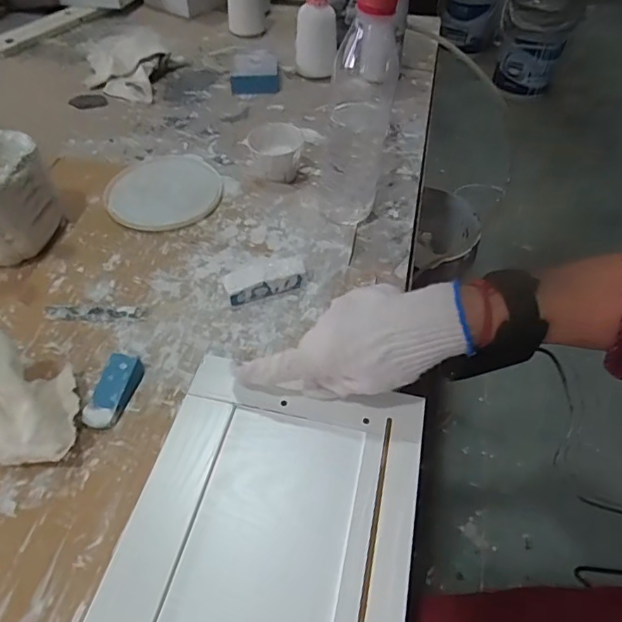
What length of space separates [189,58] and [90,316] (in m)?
0.538

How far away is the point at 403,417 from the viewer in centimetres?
37.4

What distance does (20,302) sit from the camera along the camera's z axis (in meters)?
0.462

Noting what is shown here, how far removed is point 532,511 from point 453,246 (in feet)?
2.176

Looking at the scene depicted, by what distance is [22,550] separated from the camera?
324mm

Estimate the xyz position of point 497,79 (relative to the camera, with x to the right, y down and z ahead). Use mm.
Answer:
(837, -1038, 2253)

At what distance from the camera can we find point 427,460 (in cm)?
117.8

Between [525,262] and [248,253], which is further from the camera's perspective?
[525,262]

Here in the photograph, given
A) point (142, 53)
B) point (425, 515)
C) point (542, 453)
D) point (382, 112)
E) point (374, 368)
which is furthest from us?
point (542, 453)

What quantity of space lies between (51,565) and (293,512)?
0.156 metres

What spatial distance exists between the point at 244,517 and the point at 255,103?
0.581 metres

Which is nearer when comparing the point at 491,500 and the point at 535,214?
the point at 491,500

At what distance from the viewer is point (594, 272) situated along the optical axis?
33.2 cm

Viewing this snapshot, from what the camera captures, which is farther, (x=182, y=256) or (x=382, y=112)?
(x=382, y=112)

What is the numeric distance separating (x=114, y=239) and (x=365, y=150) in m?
0.322

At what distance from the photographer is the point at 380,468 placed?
0.357m

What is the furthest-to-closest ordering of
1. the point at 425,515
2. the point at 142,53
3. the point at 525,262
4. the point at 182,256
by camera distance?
the point at 525,262, the point at 425,515, the point at 142,53, the point at 182,256

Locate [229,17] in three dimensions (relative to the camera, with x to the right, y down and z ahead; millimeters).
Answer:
(-137, -497, 857)

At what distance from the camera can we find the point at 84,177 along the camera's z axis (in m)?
0.592

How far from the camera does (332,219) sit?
537mm

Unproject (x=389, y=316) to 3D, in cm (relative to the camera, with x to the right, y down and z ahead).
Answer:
(5.3, 0.4, 33.8)

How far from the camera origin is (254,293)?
459 millimetres

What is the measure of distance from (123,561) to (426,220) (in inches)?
46.95
